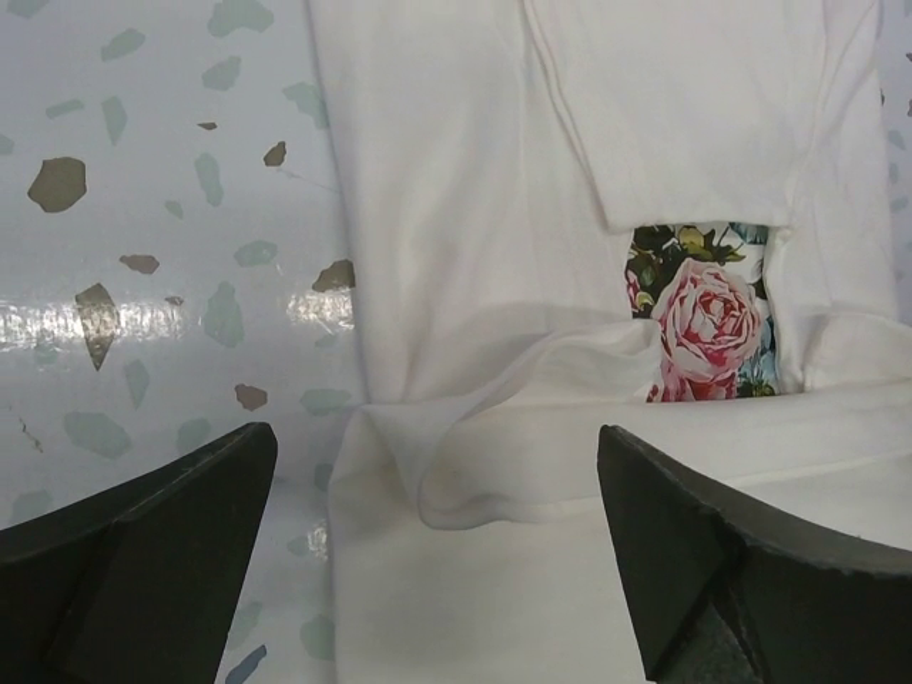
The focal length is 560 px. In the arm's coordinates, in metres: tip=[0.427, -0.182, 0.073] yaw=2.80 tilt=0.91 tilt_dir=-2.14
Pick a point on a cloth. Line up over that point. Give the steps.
Cloth: pixel (510, 134)
Going straight down, the gripper lands at: (406, 424)
Error right in the picture: about 0.045 m
Error up in the picture: about 0.113 m
Picture right, in the arm's axes = (cos(yaw), sin(yaw)) = (cos(2.80), sin(2.80)) = (-0.942, 0.335)
Picture up, in the arm's axes = (-sin(yaw), cos(yaw)) = (-0.335, -0.942)
Move = error right * picture right + error up * picture up = 0.045 * (-0.942, 0.335) + 0.113 * (-0.335, -0.942) = (-0.080, -0.091) m
Goal = tip + move = (0.427, -0.182) + (-0.080, -0.091) = (0.347, -0.273) m
Length of the move = sqrt((-0.080)^2 + (-0.091)^2) = 0.121 m
Lined up before the move (within 0.02 m)? 0.121 >= 0.02, so no
